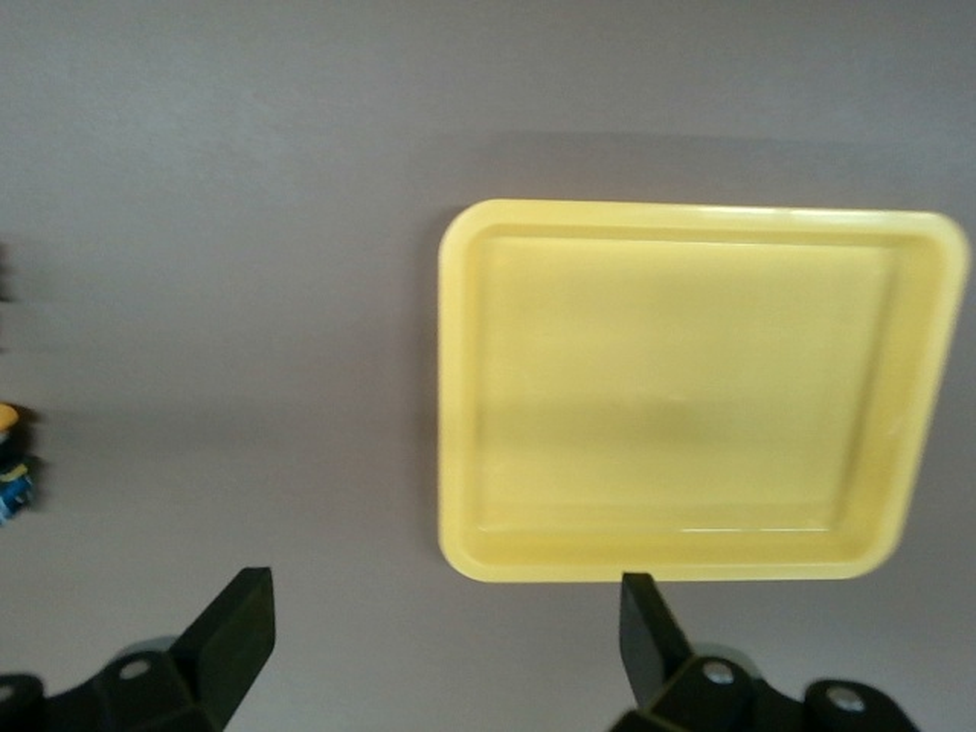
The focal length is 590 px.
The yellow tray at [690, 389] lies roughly 30.2 cm from the fingertips.
